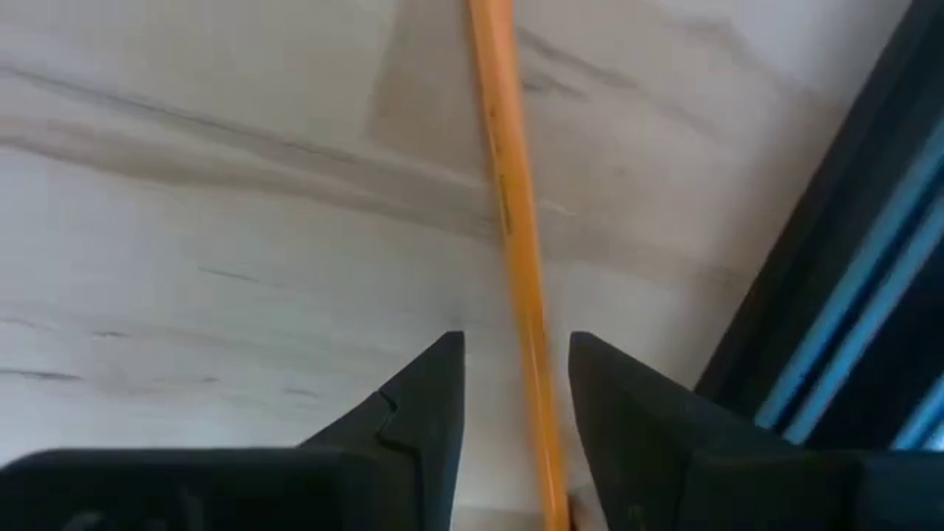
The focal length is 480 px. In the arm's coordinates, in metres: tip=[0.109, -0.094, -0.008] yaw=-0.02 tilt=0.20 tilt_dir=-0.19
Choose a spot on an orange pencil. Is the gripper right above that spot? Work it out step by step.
Orange pencil: at (509, 221)
Going straight down, the gripper lands at: (503, 321)
Gap right in the picture ≈ 0.001 m
Gap up in the picture ≈ 0.026 m
Picture right, in the arm's axes = (cos(yaw), sin(yaw)) = (cos(-0.02), sin(-0.02)) = (1.000, -0.020)
Picture up, in the arm's axes = (-sin(yaw), cos(yaw)) = (0.020, 1.000)
Move = gap right × picture right + gap up × picture up = 0.001 × (1.000, -0.020) + 0.026 × (0.020, 1.000) = (0.002, 0.026) m
Target = tip + move = (0.109, -0.094) + (0.002, 0.026) = (0.111, -0.068) m
Length of the move = √(0.002² + 0.026²) = 0.026 m
Lined up (within 0.02 m)? 0.026 ≥ 0.02, so no
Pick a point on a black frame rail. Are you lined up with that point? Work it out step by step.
Black frame rail: at (856, 295)
Going straight down, the gripper lands at: (503, 321)
Gap right in the picture ≈ 0.099 m
Gap up in the picture ≈ 0.002 m
Picture right, in the arm's axes = (cos(yaw), sin(yaw)) = (cos(-0.02), sin(-0.02)) = (1.000, -0.020)
Picture up, in the arm's axes = (-sin(yaw), cos(yaw)) = (0.020, 1.000)
Move = gap right × picture right + gap up × picture up = 0.099 × (1.000, -0.020) + 0.002 × (0.020, 1.000) = (0.099, 0.000) m
Target = tip + move = (0.109, -0.094) + (0.099, 0.000) = (0.208, -0.094) m
Length of the move = √(0.099² + 0.000²) = 0.099 m
Lined up (within 0.02 m)? 0.099 ≥ 0.02, so no
